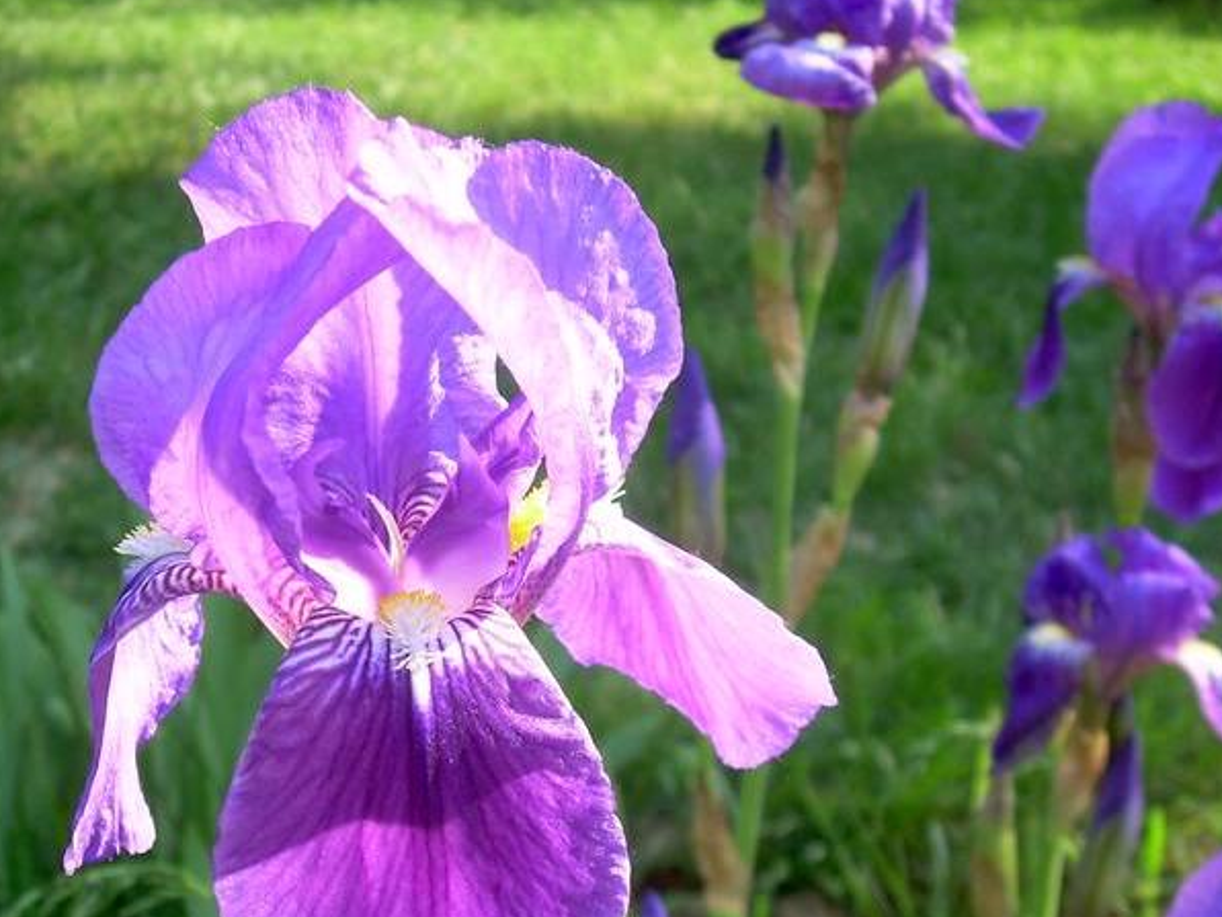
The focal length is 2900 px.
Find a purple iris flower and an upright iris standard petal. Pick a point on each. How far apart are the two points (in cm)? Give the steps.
Purple iris flower: at (411, 556), depth ≈ 48.7 cm
Upright iris standard petal: at (544, 294), depth ≈ 46.4 cm
Difference in the image plane ≈ 4.8 cm
Depth difference = 48.7 - 46.4 = 2.3 cm
Distance = sqrt(difference in the image plane^2 + depth difference^2) = sqrt(4.8^2 + 2.3^2) = 5.3 cm
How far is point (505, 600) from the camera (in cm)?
48.7
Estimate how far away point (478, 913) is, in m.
0.454
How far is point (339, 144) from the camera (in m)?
0.474
